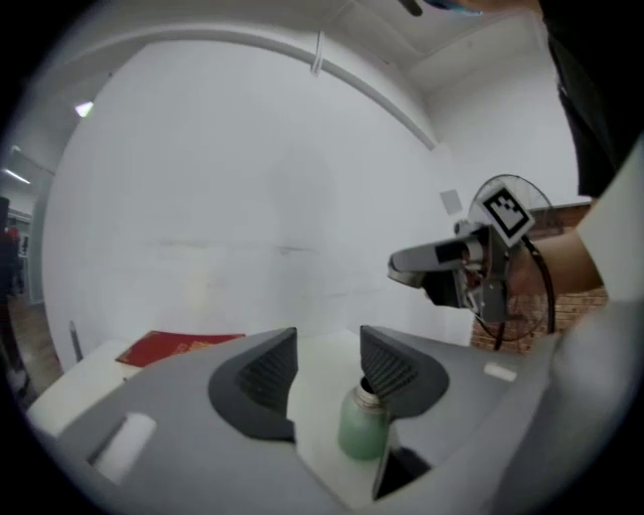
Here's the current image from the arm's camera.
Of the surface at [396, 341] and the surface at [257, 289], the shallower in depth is the surface at [396, 341].
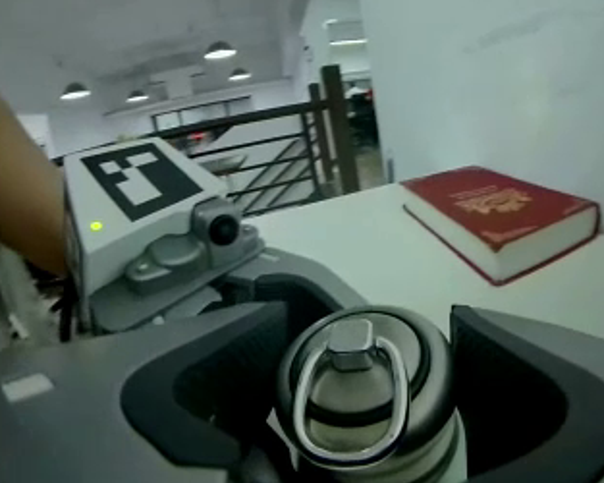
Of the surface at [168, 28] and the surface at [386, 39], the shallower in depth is the surface at [386, 39].
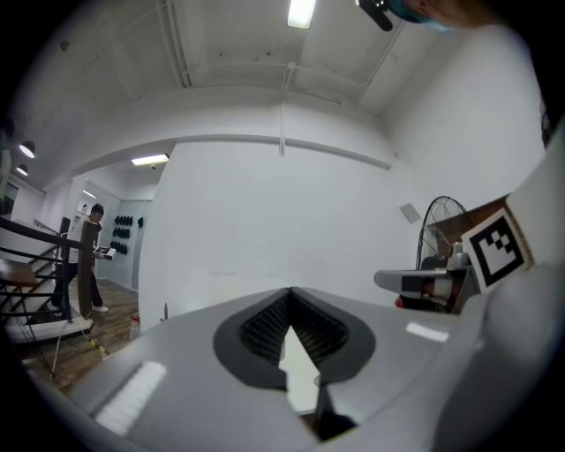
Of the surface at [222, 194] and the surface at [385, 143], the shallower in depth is the surface at [222, 194].
